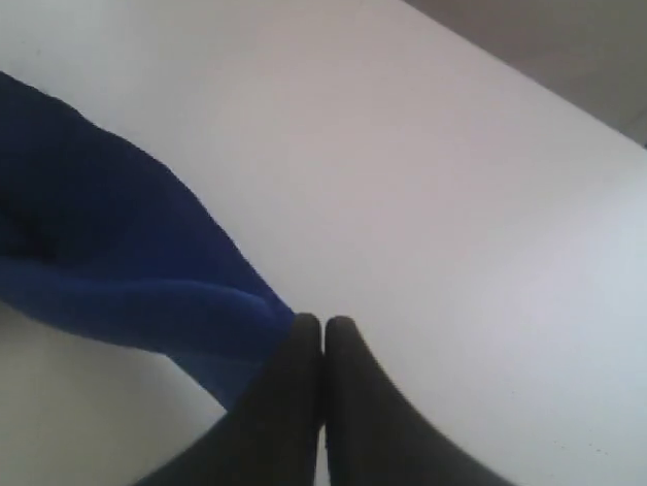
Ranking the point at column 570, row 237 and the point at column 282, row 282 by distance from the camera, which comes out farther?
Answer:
The point at column 570, row 237
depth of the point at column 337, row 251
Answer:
Approx. 50.8 cm
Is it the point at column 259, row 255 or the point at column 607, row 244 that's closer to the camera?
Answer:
The point at column 259, row 255
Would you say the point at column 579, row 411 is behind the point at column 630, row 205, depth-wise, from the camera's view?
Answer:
No
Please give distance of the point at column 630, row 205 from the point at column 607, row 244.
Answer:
Approx. 7.0 cm
